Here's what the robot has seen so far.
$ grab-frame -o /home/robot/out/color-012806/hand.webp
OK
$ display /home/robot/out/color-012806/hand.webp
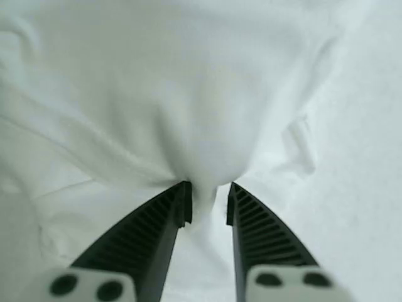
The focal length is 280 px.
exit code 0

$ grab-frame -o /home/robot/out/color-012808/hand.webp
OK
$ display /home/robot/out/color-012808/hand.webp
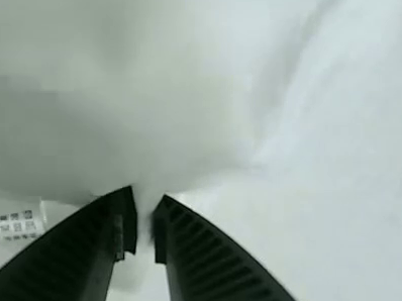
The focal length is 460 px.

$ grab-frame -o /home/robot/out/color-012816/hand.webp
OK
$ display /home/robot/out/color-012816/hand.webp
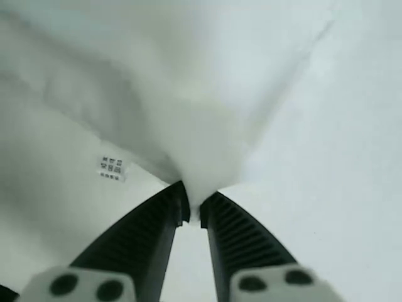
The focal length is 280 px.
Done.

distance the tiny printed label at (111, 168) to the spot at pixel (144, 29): 0.09 metres
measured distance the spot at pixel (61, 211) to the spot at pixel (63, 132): 0.06 metres
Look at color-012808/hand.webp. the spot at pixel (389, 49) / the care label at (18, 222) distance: 0.13 metres
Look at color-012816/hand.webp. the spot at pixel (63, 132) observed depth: 0.18 metres
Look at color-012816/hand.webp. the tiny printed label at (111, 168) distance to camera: 0.19 metres
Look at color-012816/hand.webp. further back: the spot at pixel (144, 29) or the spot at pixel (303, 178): the spot at pixel (303, 178)
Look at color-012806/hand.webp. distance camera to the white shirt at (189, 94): 0.13 metres
